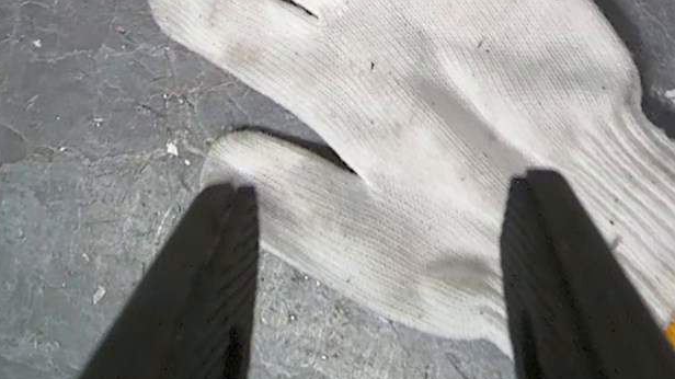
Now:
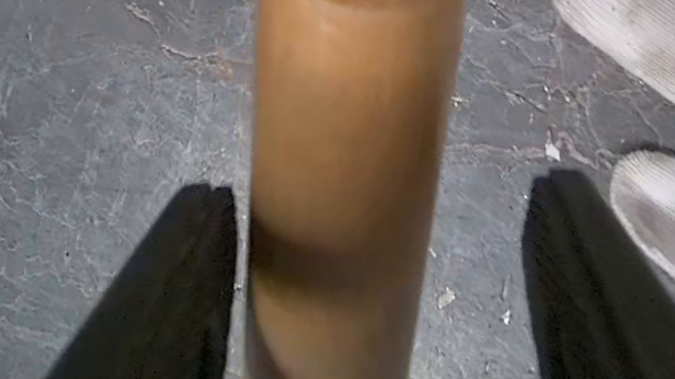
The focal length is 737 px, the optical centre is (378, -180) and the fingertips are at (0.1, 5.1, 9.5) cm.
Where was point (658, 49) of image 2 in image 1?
[236, 44]
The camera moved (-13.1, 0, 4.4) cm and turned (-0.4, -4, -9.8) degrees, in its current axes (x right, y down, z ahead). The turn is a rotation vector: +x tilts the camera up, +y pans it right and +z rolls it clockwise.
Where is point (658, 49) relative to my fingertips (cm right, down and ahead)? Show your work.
Same point in image 1: (236, 44)
Lens distortion: small
Corrected for the turn = (236, 44) rotated by (0.4, 4, 9.8) degrees = (254, 13)
Disparity in x = 254 − 658 = -404 px
Pixels from centre = 254 − 378 = -124 px
Depth = (focal length × move right − pixels from centre × move ahead) ÷ disparity = (737 × (-13.1) − (-124) × 4.4) ÷ (-404) = (-9654.7 − (-545.6)) ÷ (-404) = -9109.1 ÷ (-404) = 22.5 cm
Right of the camera ≈ 8.5 cm
Down from the camera ≈ 6.6 cm
From the fingertips = (right, down, depth) − fingertips = (8.5, 6.6, 22.5) − (0.1, 5.1, 9.5) = (8.4, 1.5, 13.0) cm
Between the fingers? no
